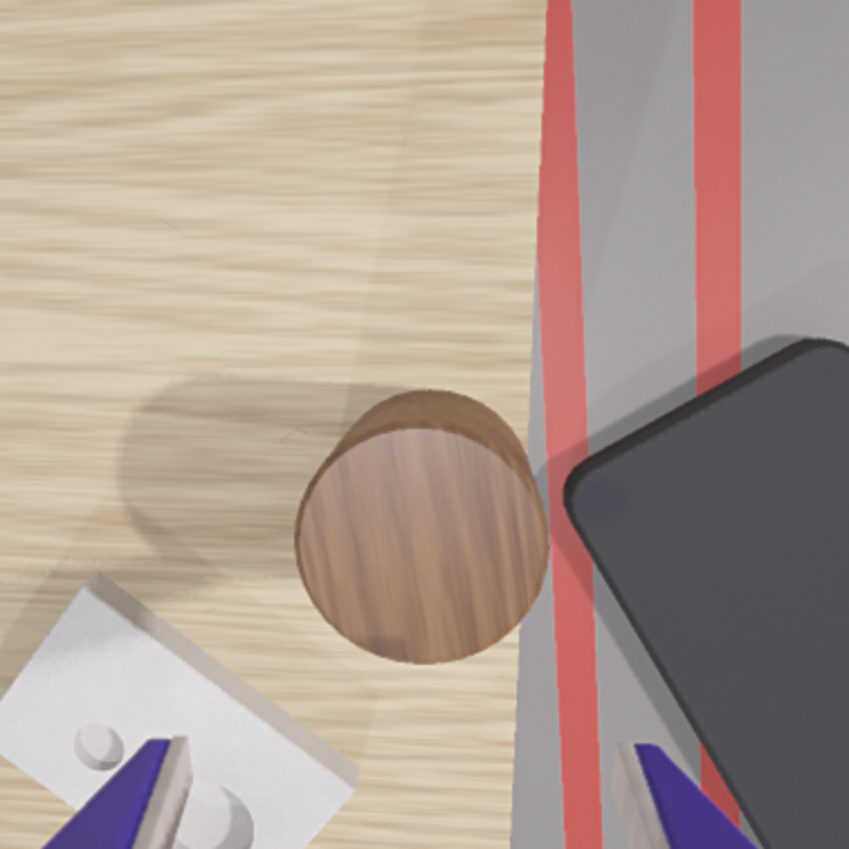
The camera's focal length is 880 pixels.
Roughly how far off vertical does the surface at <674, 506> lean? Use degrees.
90
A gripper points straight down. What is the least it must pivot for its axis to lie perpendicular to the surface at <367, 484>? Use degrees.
0
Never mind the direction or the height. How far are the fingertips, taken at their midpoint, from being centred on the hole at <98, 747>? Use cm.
9.2
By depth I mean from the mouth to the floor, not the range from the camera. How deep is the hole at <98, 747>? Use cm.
0.4
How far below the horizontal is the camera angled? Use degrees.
80
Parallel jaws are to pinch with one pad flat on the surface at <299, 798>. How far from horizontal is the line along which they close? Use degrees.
90
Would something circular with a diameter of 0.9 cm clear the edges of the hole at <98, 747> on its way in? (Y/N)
Y
